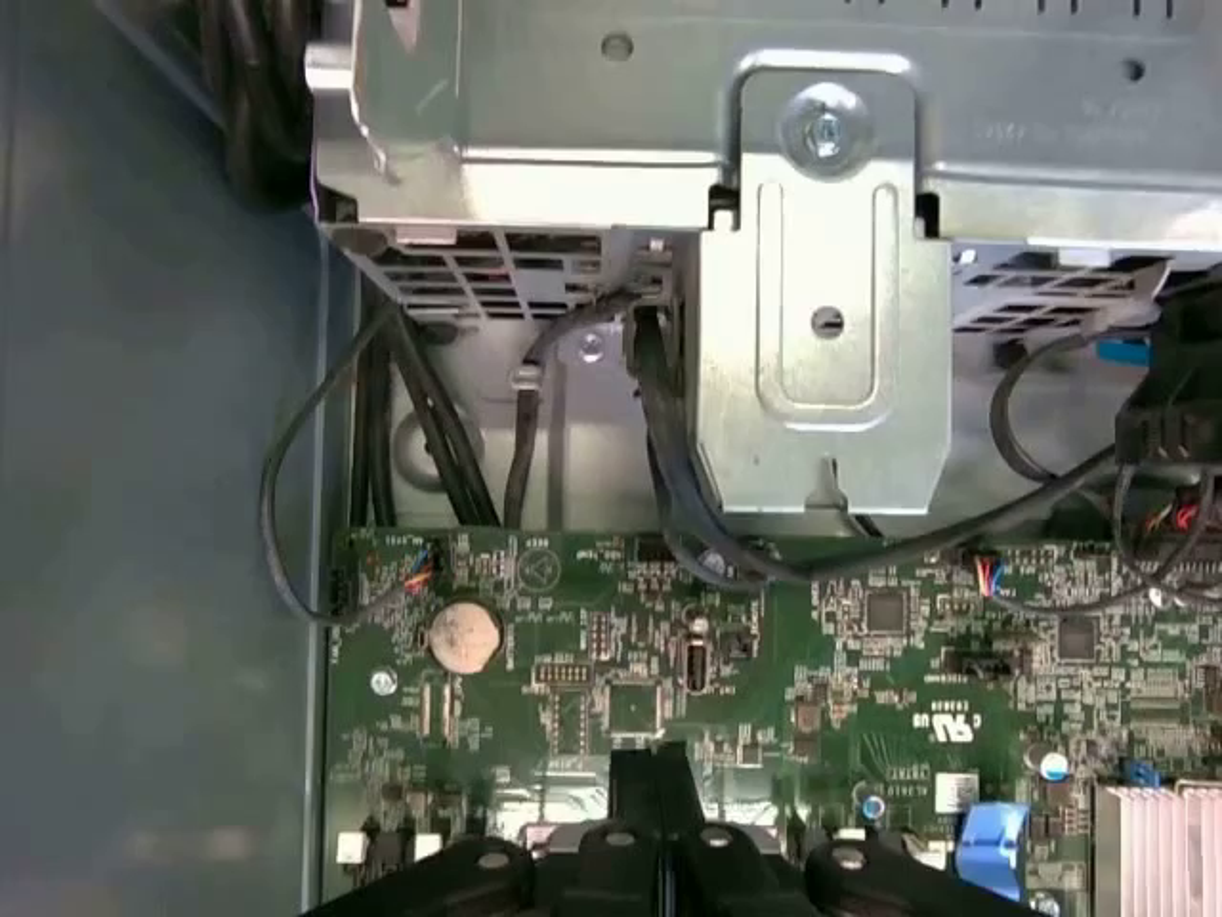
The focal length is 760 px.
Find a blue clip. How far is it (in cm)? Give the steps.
Location: (990, 839)
Edge pixels: (957, 848), (1018, 852)
Span in the image = √((1018 − 957)² + (852 − 848)²) = 61 px
Real span ≈ 1.8 cm
Distance = focal length × real span ÷ span in the image = 760 × 1.8 ÷ 61 = 22.4 cm
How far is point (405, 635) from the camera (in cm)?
21.9
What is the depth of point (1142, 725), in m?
0.22
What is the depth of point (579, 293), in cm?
19.5
